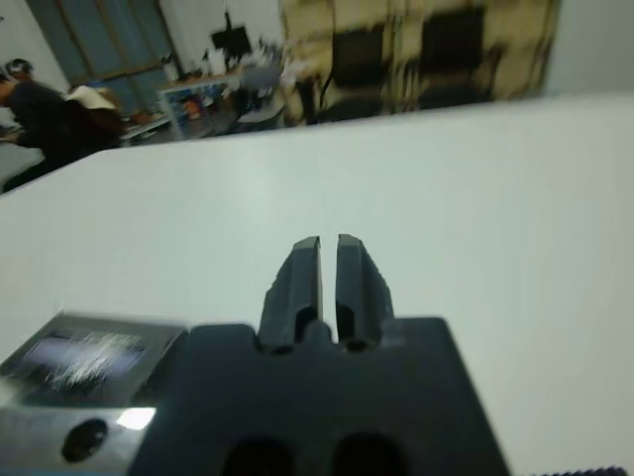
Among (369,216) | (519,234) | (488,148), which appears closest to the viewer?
(519,234)

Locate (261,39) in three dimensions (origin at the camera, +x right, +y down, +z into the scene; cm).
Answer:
(-79.0, -257.2, 349.6)

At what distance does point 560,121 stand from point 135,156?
2.764ft

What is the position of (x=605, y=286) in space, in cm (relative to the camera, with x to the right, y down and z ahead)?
(19.0, 2.2, 19.7)

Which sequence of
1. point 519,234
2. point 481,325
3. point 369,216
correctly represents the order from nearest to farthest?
point 481,325
point 519,234
point 369,216

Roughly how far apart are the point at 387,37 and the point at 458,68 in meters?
0.653

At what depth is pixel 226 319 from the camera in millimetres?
220

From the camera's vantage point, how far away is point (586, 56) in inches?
85.57

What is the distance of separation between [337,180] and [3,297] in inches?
15.15

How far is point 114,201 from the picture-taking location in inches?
17.86

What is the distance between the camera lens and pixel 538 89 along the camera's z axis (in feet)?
7.904

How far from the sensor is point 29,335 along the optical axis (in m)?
0.233

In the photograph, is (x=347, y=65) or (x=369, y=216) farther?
(x=347, y=65)

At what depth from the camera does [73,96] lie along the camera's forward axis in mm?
1810

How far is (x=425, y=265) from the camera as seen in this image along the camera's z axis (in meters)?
0.239

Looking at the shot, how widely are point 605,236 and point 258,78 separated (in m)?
3.184

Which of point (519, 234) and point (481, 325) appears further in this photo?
point (519, 234)

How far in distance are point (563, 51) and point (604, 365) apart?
3.128 m

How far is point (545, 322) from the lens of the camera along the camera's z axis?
0.597 ft

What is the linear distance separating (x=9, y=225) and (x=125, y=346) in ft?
1.523

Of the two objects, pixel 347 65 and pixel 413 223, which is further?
pixel 347 65

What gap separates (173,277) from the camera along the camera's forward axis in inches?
10.72

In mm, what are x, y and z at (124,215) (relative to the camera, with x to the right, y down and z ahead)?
(-281, -54, 406)
